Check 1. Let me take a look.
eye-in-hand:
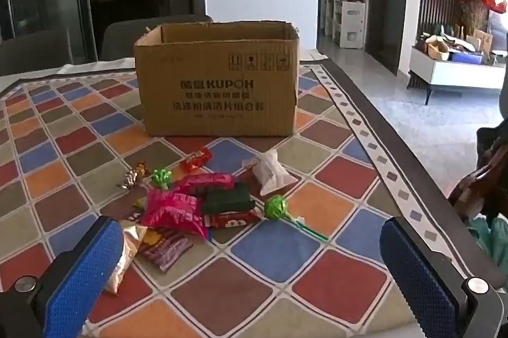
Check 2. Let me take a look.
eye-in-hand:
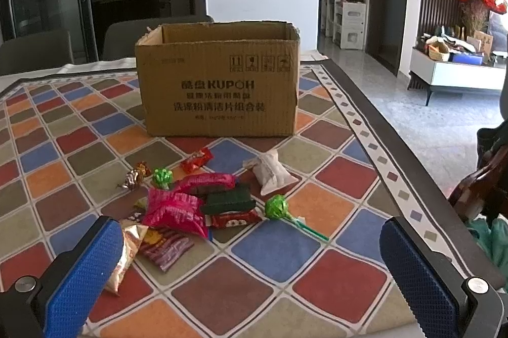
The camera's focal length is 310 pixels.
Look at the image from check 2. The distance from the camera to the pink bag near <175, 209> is 292 mm.
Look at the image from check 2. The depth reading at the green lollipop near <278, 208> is 311 mm.
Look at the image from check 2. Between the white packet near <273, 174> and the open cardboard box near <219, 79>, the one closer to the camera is the white packet.
